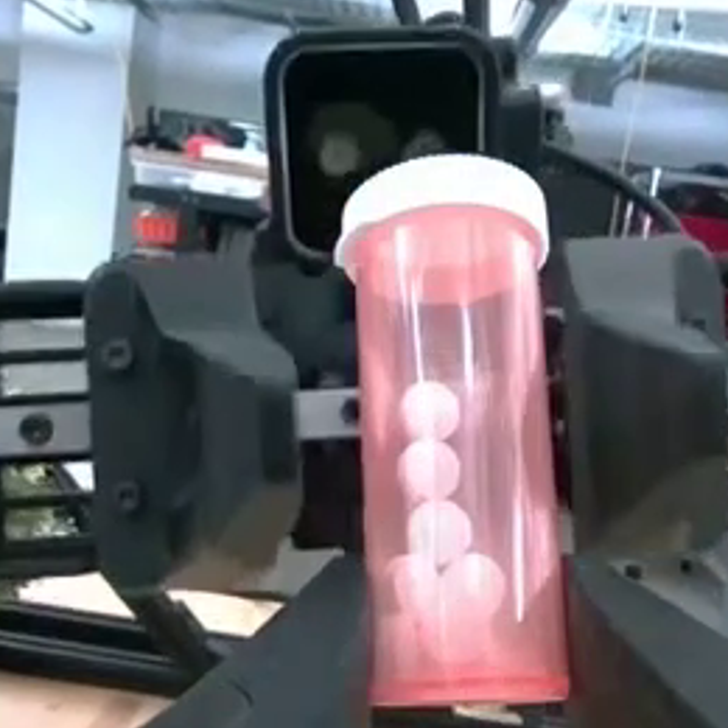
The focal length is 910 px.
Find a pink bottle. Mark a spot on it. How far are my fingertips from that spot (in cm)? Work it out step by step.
Where the fingertips would meet: at (459, 590), depth ≈ 10.9 cm
Pink bottle: at (443, 219), depth ≈ 10.9 cm
Ahead = object depth - fingertip depth = 10.9 - 10.9 = 0.0 cm
Right of the fingertips ≈ -0.2 cm
Down from the fingertips ≈ -4.4 cm
Distance = sqrt(ahead^2 + right^2 + down^2) = sqrt(0.0^2 + (-0.2)^2 + (-4.4)^2) = 4.4 cm
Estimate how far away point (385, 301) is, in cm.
10.8
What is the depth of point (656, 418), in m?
0.110
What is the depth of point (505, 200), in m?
0.109
